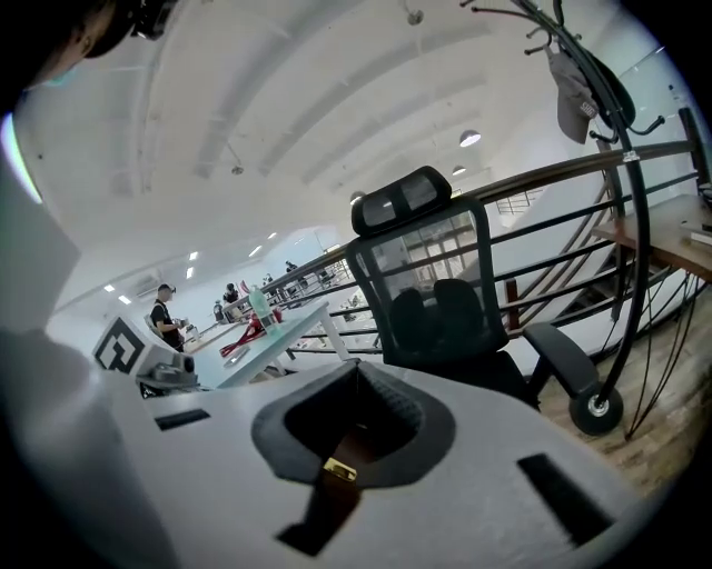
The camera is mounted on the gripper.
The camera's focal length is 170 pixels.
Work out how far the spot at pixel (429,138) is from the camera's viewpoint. about 335.5 cm
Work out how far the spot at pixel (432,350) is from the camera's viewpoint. about 55.3 cm
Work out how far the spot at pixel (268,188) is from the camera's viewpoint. about 353.9 cm
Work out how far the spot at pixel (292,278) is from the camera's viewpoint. about 121.2 cm
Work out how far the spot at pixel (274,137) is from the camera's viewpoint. about 238.9 cm
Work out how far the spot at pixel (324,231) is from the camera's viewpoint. about 589.9 cm
